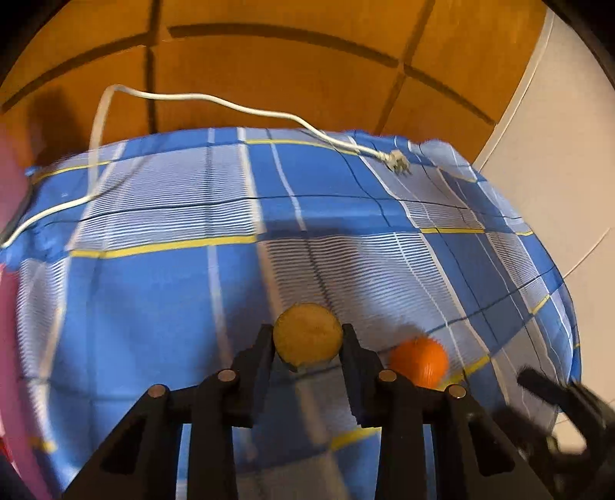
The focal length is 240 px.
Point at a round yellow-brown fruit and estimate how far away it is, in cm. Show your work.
Position in the image: (306, 332)
Edges: (273, 341), (340, 325)
Apparent span = √((340 - 273)² + (341 - 325)²) = 69 px
Physical span ≈ 3.3 cm
Distance = focal length × physical span / apparent span = 240 × 3.3 / 69 = 11.5 cm
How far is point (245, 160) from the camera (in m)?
0.236
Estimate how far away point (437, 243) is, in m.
0.236
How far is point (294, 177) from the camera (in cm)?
23.6
